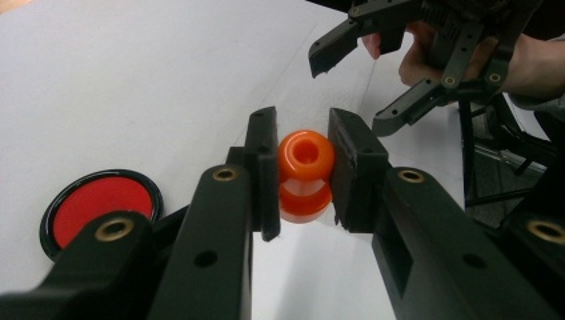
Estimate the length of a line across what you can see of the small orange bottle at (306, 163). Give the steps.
Real span ≈ 3.4 cm
Endpoints: (306, 131), (306, 222)
Span in pixels = 222 - 131 = 91 px
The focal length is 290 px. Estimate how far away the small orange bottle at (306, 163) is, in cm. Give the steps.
Distance from the camera = focal length * real span / span in pixels = 290 * 3.4 / 91 = 10.8 cm
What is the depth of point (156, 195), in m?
0.193
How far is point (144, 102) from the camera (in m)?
0.259
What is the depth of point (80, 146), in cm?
22.1
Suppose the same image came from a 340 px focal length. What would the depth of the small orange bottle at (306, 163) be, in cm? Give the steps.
Distance from the camera = focal length * real span / span in pixels = 340 * 3.4 / 91 = 12.7 cm
